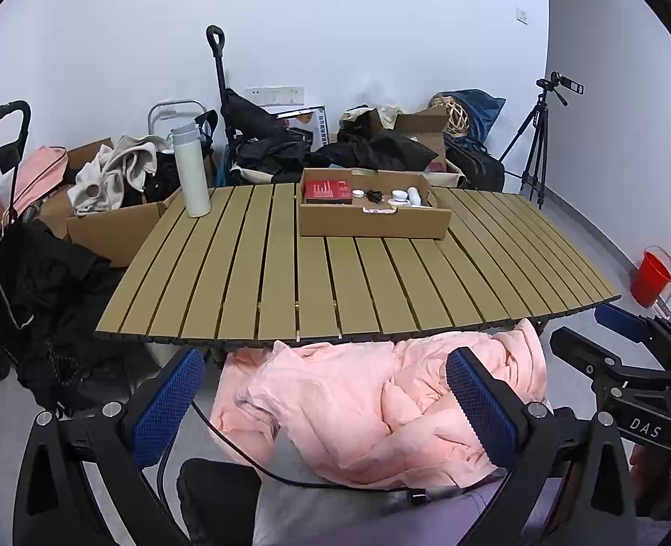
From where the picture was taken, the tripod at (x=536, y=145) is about 1.053 m away.
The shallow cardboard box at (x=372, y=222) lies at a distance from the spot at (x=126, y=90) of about 1.146 m.
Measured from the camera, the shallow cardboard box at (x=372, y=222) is 0.545 m away.
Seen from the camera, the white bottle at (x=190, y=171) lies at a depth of 0.514 m.
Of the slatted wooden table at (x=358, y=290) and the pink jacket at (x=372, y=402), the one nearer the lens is the pink jacket.
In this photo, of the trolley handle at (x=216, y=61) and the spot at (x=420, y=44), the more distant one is the spot at (x=420, y=44).
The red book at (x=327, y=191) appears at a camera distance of 0.624 m.
